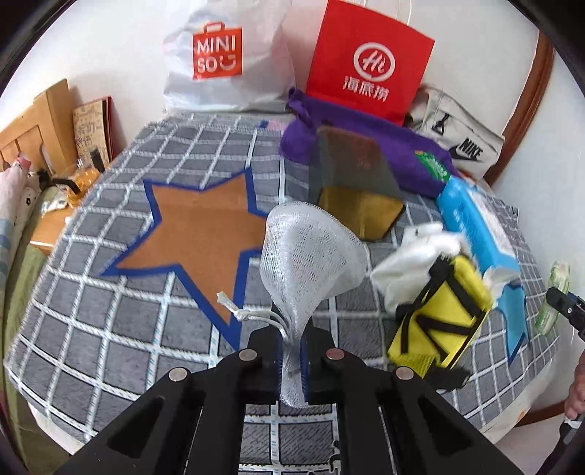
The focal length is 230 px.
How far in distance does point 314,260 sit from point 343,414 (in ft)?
0.26

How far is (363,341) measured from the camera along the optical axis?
0.516 feet

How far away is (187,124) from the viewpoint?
0.959 feet

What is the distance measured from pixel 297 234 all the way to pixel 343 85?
1.324 ft

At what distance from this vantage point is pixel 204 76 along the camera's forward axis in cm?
25.8

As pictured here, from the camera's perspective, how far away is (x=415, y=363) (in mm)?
130

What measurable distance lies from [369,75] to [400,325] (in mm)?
439

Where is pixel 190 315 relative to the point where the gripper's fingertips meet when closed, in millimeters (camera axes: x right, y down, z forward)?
(-70, 10, 16)

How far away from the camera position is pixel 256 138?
0.29m

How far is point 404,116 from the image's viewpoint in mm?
381

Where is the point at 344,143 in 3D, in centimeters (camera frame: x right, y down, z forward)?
(5.8, -11.5, 20.9)

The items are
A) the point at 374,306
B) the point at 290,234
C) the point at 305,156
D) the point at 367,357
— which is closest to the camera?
the point at 290,234

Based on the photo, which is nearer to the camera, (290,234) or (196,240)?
(290,234)

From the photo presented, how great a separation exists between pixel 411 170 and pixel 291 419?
1.047 ft

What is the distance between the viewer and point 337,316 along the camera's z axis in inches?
6.52

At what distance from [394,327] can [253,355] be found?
0.14 m

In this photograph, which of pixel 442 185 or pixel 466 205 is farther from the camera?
pixel 442 185

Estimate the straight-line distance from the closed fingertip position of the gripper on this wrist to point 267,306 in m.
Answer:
0.03

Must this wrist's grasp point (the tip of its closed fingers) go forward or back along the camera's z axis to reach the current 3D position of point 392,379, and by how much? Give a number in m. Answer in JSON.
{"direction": "back", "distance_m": 0.066}

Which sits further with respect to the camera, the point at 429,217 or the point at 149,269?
the point at 429,217

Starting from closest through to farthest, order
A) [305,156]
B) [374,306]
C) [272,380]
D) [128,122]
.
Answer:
[272,380]
[374,306]
[305,156]
[128,122]

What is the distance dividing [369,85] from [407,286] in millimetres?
402

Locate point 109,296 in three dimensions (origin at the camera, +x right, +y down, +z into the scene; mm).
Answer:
(-142, 34, 133)

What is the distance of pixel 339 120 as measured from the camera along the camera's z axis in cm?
38.2

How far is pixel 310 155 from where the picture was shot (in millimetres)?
259

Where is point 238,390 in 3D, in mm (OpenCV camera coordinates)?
(-16, 43, 60)

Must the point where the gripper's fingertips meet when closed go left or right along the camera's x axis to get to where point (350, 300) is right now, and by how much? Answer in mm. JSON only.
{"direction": "right", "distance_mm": 51}
